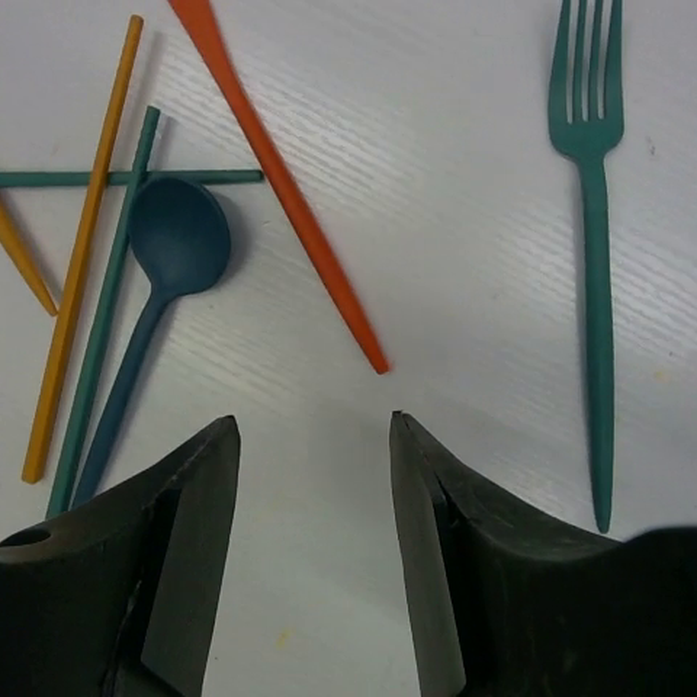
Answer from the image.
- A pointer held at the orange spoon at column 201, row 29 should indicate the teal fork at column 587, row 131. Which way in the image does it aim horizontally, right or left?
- Right
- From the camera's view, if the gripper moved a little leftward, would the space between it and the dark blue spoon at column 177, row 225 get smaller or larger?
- Smaller
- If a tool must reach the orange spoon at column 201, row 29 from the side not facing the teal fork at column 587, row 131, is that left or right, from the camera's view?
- Left
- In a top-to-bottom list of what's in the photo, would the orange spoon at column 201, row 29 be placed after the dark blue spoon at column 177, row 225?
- No
